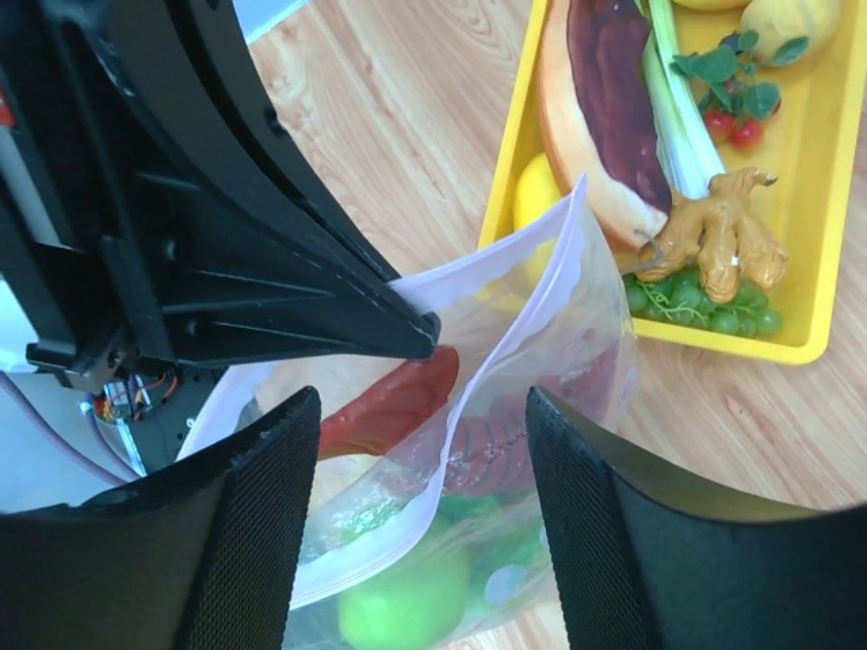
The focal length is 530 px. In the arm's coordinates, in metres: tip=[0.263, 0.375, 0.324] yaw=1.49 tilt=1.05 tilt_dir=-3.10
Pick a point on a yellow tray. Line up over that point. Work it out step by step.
Yellow tray: pixel (808, 149)
Going straight down, the gripper lands at: (503, 409)
Error right in the picture ≈ 0.246 m
Error up in the picture ≈ 0.198 m
Picture right, in the arm's axes = (cos(yaw), sin(yaw)) = (cos(1.49), sin(1.49)) = (0.081, 0.997)
Picture up, in the arm's axes = (-sin(yaw), cos(yaw)) = (-0.997, 0.081)
Move = error right * picture right + error up * picture up = 0.246 * (0.081, 0.997) + 0.198 * (-0.997, 0.081) = (-0.177, 0.261) m
Target = tip + move = (0.263, 0.375) + (-0.177, 0.261) = (0.086, 0.636) m
Length of the move = sqrt((-0.177)^2 + 0.261^2) = 0.315 m
Lined up before the move (within 0.02 m)? 0.315 >= 0.02, so no
